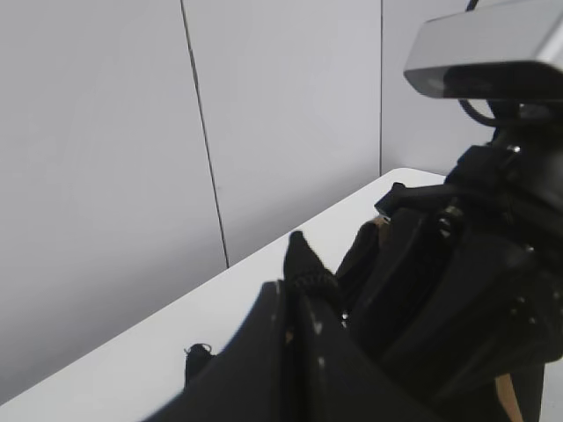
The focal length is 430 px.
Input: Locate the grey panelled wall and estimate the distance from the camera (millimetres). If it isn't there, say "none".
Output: [133, 132], 531 millimetres
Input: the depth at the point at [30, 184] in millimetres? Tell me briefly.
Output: The point at [30, 184] appears at a camera distance of 466 millimetres.
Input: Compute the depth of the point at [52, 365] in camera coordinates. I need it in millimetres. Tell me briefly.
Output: The point at [52, 365] is at a depth of 529 millimetres.
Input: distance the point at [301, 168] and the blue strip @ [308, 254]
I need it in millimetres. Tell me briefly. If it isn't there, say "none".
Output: none
